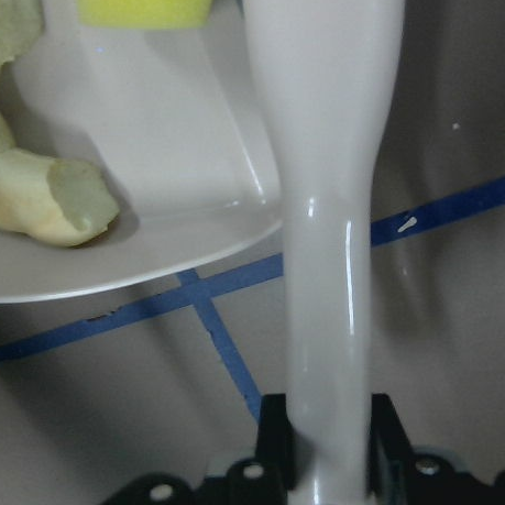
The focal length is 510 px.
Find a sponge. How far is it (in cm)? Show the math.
Position in the image: (146, 3)
Edge pixels: (78, 3), (210, 3)
Apparent size = 210 - 78 = 132 px
Real size: about 4.0 cm
Distance = focal length * real size / apparent size = 510 * 4.0 / 132 = 15.5 cm
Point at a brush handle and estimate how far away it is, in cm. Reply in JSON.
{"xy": [325, 34], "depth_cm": 11.6}
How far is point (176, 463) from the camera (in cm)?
27.5
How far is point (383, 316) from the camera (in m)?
0.211
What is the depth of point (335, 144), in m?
0.122
